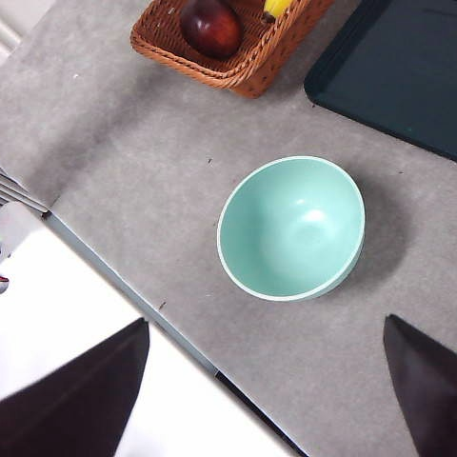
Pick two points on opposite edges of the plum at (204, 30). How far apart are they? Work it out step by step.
Actual size ≈ 6.8 cm
Opposite edges: (181, 30), (243, 30)
Size in pixels = 243 - 181 = 62 px
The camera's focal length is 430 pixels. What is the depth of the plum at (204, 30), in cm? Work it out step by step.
Depth = focal length * actual size / size in pixels = 430 * 6.8 / 62 = 47.2 cm
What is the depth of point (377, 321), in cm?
32.9
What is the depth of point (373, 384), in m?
0.313
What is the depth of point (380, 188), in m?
0.371
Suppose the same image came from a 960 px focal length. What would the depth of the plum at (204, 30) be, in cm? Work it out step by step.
Depth = focal length * actual size / size in pixels = 960 * 6.8 / 62 = 105.3 cm
